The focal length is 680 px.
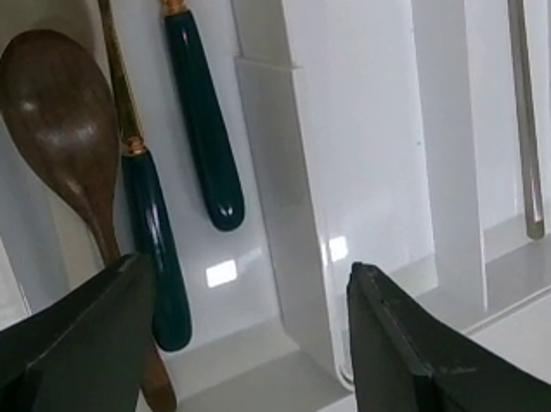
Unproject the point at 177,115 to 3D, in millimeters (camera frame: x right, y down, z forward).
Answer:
(-36, -33, 247)

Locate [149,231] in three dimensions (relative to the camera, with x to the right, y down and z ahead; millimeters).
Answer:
(-44, 9, 242)

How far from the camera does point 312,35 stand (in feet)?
0.860

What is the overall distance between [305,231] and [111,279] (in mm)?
130

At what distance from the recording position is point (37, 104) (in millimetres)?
193

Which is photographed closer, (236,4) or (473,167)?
(236,4)

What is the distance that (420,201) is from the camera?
310 mm

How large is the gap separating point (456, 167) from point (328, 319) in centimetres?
9.0

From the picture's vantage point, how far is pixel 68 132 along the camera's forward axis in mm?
199

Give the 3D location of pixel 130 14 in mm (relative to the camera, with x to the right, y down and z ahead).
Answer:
(-49, -65, 228)

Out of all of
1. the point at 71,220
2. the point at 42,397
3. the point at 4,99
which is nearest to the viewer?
the point at 42,397

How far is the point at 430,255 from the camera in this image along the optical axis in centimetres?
32.1

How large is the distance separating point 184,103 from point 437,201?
12.9 cm

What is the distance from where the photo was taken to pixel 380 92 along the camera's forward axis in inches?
11.19

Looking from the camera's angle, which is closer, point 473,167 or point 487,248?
point 473,167

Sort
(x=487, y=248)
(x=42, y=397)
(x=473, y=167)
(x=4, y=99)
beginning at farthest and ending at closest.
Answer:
(x=487, y=248)
(x=473, y=167)
(x=4, y=99)
(x=42, y=397)

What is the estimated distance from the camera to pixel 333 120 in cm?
27.6

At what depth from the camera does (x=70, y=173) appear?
0.205 meters

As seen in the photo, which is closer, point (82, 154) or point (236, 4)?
point (82, 154)

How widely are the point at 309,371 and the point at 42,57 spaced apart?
0.549 ft

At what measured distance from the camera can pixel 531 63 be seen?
0.321 meters

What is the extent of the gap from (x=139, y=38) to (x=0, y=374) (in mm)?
169

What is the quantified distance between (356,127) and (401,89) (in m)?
0.027
